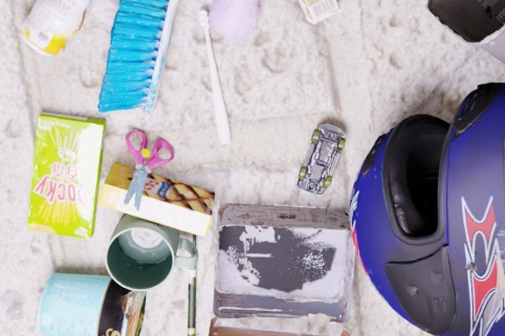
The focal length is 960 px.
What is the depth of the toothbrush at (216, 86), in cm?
120.4
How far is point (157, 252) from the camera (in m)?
1.161
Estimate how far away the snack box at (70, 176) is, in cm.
123.1
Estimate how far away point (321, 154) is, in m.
1.190
